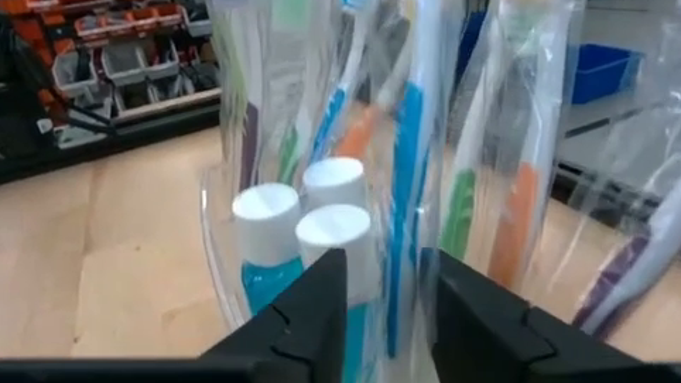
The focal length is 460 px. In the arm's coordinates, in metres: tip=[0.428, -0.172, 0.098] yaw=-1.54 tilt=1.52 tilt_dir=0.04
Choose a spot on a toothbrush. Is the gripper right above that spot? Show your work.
Toothbrush: pixel (410, 143)
Spot straight below the gripper: (383, 274)
Gap right in the image ≈ 0.009 m
Gap up in the image ≈ 0.003 m
Image right, in the arm's axes = (cos(yaw), sin(yaw)) = (cos(-1.54), sin(-1.54)) = (0.031, -1.000)
Image up, in the arm's axes = (-sin(yaw), cos(yaw)) = (1.000, 0.031)
Move = gap right · image right + gap up · image up = 0.009 · (0.031, -1.000) + 0.003 · (1.000, 0.031) = (0.003, -0.009) m
New position = tip + move = (0.428, -0.172) + (0.003, -0.009) = (0.431, -0.181) m
Distance to move = √(0.003² + (-0.009)²) = 0.009 m
Lined up (within 0.02 m)? 0.009 < 0.02, so yes
